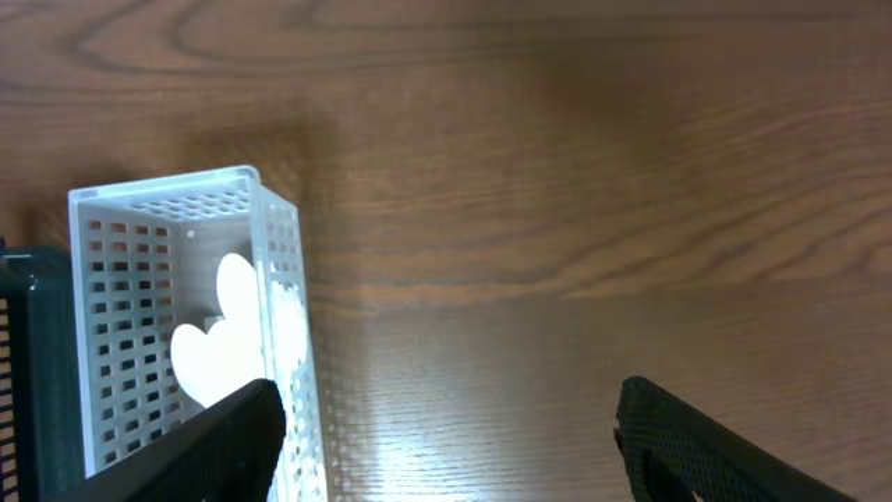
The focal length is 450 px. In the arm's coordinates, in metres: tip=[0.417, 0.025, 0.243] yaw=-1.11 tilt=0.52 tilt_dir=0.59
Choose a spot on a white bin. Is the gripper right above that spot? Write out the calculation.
White bin: at (181, 336)
Spot straight below the gripper: (466, 324)
Offset right in the image ≈ -0.213 m
Offset up in the image ≈ -0.011 m
Image right, in the arm's axes = (cos(yaw), sin(yaw)) = (cos(-1.11), sin(-1.11)) = (0.445, -0.896)
Image up, in the arm's axes = (-sin(yaw), cos(yaw)) = (0.896, 0.445)
Move = offset right · image right + offset up · image up = -0.213 · (0.445, -0.896) + (-0.011) · (0.896, 0.445) = (-0.105, 0.186) m
Goal = tip + move = (0.417, 0.025) + (-0.105, 0.186) = (0.312, 0.211) m
Distance to move = √((-0.105)² + 0.186²) = 0.214 m
Lined up (within 0.02 m)? 0.214 ≥ 0.02, so no
